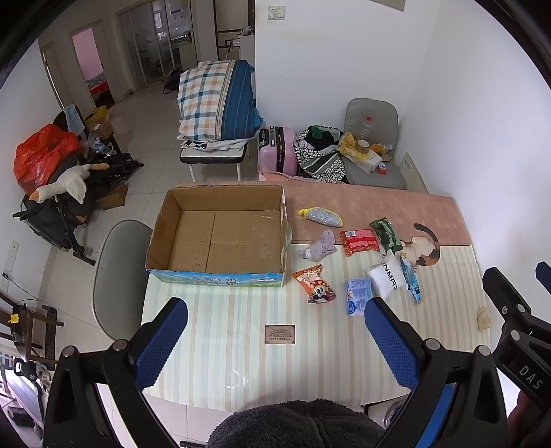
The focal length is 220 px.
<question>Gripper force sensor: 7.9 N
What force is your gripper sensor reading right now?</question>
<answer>It reads 7.9 N.</answer>
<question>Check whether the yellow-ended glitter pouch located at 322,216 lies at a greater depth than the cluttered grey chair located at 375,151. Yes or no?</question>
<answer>No.</answer>
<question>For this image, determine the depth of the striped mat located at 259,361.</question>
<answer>435 mm.</answer>
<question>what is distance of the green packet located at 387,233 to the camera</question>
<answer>589 mm.</answer>
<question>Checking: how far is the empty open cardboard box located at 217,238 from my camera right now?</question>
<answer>607 mm.</answer>
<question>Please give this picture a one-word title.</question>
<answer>Tabletop</answer>
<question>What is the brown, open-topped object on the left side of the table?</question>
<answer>It is an empty cardboard box.</answer>
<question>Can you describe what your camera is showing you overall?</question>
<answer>I'm looking down at a table with a pale striped surface, holding an open box and a scattering of small colourful packets. Around it are chairs, a suitcase and various belongings on a tiled floor. Parts of my black gripper show at the edges of the view.</answer>
